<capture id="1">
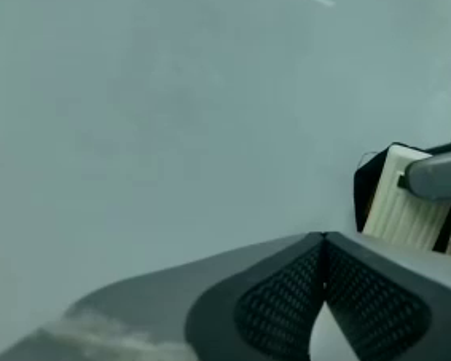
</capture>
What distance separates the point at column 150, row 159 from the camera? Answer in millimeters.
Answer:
Around 161 millimetres
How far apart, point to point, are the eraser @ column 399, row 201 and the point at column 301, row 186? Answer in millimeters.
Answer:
Around 80 millimetres
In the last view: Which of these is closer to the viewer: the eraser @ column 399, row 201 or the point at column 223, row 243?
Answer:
The eraser @ column 399, row 201
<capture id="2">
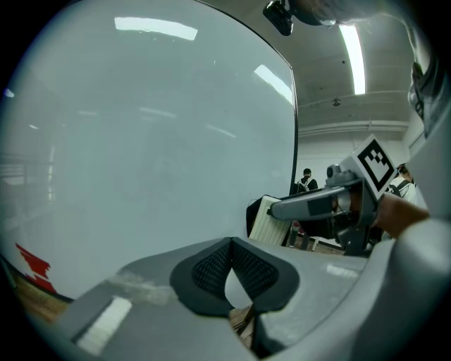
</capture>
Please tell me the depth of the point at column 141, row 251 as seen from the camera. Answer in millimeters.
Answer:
Around 115 millimetres
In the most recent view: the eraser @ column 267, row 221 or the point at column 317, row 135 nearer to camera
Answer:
The eraser @ column 267, row 221
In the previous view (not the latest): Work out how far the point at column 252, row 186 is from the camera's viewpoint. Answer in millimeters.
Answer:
Around 182 millimetres
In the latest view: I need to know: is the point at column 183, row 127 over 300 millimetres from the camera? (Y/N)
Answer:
N
